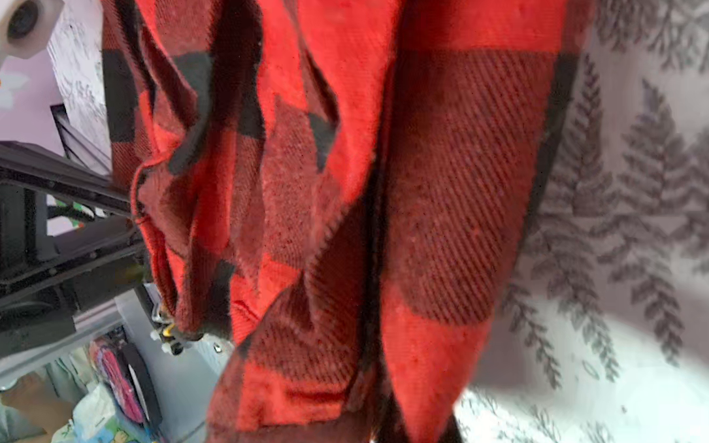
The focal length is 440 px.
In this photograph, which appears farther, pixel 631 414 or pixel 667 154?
pixel 631 414

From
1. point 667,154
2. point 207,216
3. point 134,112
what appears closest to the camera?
point 667,154

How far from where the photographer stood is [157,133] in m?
0.181

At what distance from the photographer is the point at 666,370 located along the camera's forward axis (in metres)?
0.098

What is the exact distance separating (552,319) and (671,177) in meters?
0.051

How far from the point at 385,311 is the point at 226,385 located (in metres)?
0.042

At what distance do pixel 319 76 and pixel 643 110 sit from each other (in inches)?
2.61

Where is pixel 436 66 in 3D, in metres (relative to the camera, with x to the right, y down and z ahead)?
(0.014, -0.025, 0.071)

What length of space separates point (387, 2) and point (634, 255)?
0.076 m

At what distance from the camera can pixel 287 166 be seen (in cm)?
10.8

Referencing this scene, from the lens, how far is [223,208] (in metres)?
0.167

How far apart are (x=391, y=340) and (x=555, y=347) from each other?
0.208ft

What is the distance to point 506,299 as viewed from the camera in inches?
5.11

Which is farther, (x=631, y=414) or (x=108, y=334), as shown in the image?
(x=108, y=334)

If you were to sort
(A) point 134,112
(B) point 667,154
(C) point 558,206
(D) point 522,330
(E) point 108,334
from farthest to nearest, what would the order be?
1. (E) point 108,334
2. (A) point 134,112
3. (D) point 522,330
4. (C) point 558,206
5. (B) point 667,154

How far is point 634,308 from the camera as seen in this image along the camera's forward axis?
0.322 ft

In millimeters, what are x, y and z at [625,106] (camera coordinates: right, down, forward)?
(57, -22, 82)

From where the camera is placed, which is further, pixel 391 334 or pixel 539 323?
pixel 539 323

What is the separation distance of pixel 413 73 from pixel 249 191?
89 mm

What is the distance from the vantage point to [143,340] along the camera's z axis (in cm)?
67.9

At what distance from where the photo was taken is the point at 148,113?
0.194 m

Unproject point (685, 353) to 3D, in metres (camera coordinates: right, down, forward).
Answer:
(0.075, 0.028, 0.093)

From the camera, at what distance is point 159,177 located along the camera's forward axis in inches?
7.09
